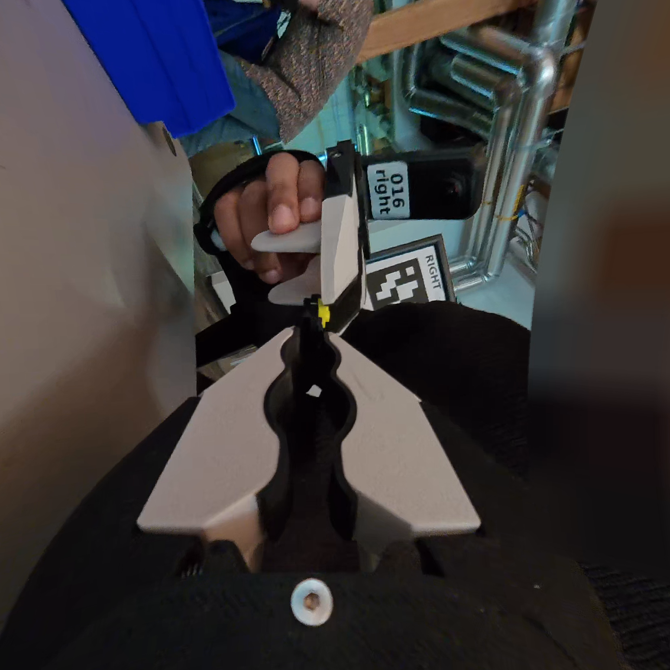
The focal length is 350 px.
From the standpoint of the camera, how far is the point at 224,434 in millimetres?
80

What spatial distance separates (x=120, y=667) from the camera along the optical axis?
3.9 cm

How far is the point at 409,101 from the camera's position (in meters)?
3.837

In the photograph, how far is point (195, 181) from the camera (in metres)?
4.099

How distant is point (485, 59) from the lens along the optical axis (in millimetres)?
2574

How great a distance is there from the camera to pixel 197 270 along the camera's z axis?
9.653 ft

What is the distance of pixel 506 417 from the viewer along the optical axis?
0.885ft

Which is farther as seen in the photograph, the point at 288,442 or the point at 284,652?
the point at 288,442

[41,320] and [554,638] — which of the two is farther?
[41,320]

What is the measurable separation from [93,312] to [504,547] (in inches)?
7.98

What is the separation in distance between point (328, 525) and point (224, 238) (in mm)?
205

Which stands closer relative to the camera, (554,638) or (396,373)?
(554,638)

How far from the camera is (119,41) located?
1.017 feet

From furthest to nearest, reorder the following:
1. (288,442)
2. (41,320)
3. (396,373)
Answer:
1. (396,373)
2. (288,442)
3. (41,320)

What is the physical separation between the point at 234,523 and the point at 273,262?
0.670 feet

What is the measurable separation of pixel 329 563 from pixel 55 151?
286 millimetres

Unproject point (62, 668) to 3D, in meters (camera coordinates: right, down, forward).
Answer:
(-0.034, 0.042, 0.038)

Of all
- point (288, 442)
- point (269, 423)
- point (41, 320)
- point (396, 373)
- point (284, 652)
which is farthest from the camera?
point (396, 373)

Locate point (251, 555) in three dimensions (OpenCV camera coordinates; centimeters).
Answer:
(-1.8, 4.8, 7.1)

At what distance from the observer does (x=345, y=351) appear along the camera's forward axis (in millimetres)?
117

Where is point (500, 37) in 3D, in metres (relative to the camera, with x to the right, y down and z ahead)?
(1.046, -1.874, 2.469)

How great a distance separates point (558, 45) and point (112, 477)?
127.95 inches

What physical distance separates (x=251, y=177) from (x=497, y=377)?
248mm
